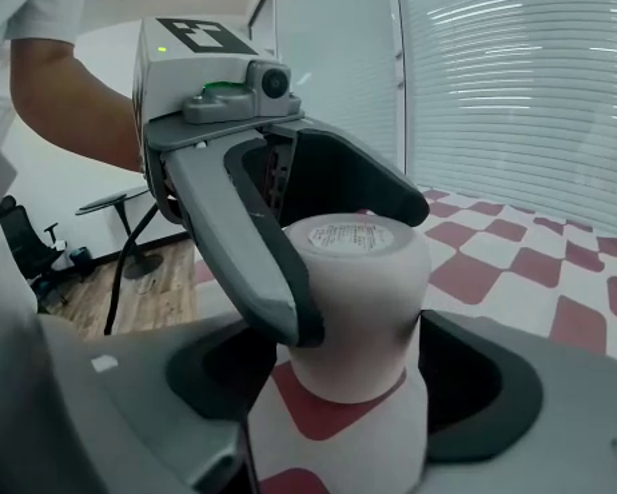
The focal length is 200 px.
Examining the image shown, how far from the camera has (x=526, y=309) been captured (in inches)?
4.81

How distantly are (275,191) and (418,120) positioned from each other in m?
0.596

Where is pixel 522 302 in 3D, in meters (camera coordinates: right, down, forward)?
(0.200, 0.064, 0.129)

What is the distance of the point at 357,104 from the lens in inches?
26.43

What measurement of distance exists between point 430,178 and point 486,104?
26.5 cm

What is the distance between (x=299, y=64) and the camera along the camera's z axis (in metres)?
0.938

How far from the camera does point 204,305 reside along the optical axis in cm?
22.1

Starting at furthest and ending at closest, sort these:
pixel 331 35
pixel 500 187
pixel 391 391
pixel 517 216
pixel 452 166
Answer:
pixel 331 35 → pixel 452 166 → pixel 500 187 → pixel 517 216 → pixel 391 391

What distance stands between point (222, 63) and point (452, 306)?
261 millimetres

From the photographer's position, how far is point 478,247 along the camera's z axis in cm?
21.6

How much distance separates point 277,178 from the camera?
5.18 inches

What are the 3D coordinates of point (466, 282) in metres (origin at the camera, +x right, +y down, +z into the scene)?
(0.165, 0.044, 0.176)

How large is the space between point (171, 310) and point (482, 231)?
178.3 centimetres

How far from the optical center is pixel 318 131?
0.115 metres

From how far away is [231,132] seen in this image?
0.101 metres

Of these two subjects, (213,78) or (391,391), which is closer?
(213,78)

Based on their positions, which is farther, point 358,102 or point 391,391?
point 358,102
